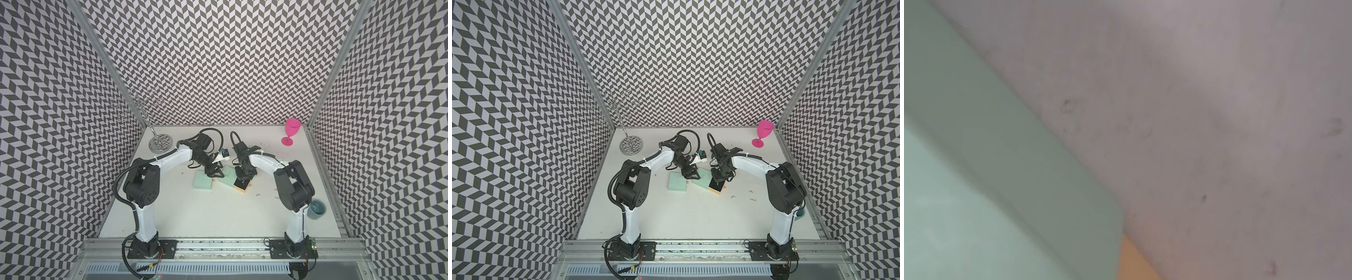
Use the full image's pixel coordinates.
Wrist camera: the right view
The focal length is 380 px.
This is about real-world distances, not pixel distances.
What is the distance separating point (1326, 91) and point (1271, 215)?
0.089 ft

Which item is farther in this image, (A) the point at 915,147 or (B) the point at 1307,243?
(B) the point at 1307,243

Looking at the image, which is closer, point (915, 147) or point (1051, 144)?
point (915, 147)

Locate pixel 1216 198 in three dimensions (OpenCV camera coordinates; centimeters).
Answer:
(2.0, 1.3, 9.2)

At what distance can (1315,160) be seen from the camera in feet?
0.297

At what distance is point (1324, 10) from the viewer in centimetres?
8.4

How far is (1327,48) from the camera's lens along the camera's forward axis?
3.37 inches

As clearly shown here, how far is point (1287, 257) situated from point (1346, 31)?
0.047 metres

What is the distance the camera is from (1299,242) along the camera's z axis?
95 mm

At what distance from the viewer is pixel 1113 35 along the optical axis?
83 mm

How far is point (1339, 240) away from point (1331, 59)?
1.52 inches

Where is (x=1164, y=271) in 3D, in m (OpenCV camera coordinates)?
(0.009, 0.032, 0.096)

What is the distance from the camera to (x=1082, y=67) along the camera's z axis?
84 millimetres

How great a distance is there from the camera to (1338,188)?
0.303 ft

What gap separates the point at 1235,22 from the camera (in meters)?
0.084

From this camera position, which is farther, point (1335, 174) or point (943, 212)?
point (1335, 174)

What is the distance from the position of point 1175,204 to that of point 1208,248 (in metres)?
0.014

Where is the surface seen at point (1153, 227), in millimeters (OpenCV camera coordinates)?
(6, 20, 93)

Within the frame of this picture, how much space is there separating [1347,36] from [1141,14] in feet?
0.131

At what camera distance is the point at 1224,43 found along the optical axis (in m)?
0.084
